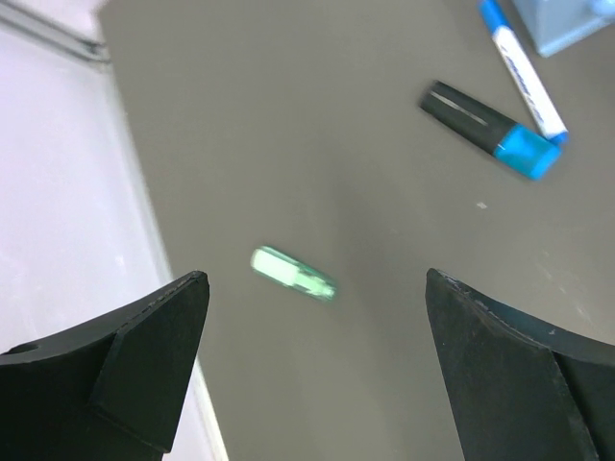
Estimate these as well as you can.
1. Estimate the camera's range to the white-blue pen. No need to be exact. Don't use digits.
two hundred fifty-seven millimetres
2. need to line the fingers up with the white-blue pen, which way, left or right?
right
